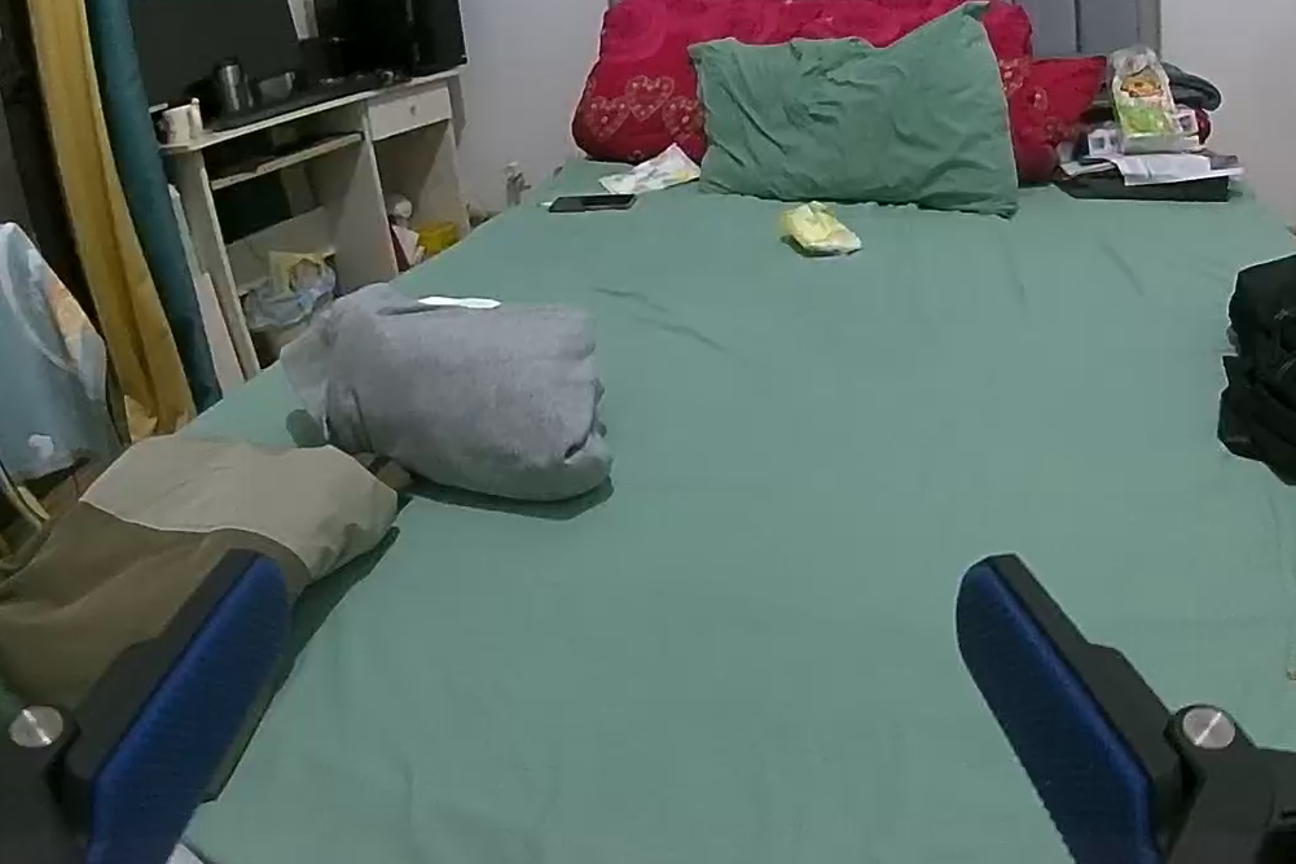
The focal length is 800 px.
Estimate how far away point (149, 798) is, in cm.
6.5
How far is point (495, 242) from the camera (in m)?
1.390
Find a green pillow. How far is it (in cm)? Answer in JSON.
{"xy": [803, 119], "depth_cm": 140.9}
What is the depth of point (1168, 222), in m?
1.086
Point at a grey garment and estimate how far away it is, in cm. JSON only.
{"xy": [487, 399], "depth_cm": 66.6}
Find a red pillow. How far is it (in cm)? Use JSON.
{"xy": [638, 101], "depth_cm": 171.3}
